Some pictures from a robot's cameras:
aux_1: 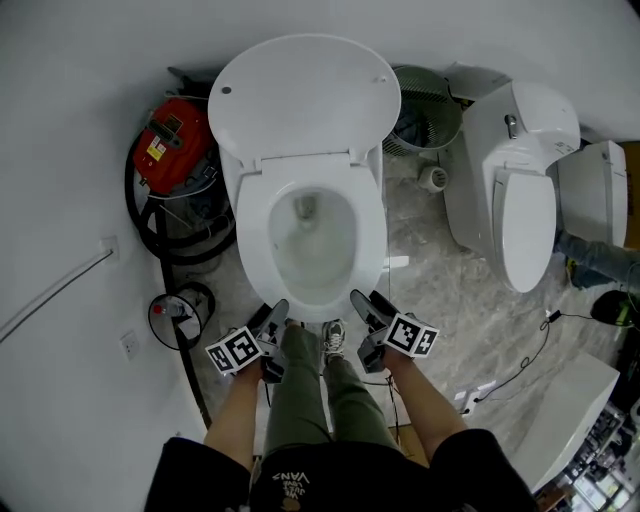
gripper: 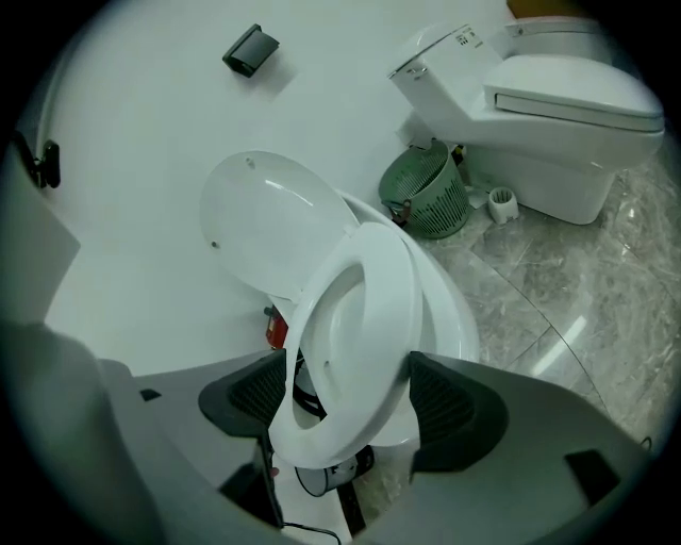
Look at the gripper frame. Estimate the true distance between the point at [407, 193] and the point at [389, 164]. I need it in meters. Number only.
0.186
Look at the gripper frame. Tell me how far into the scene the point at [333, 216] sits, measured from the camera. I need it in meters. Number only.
0.388
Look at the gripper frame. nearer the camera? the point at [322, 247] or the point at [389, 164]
point at [322, 247]
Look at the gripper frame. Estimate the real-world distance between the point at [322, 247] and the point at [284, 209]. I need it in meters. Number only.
0.142
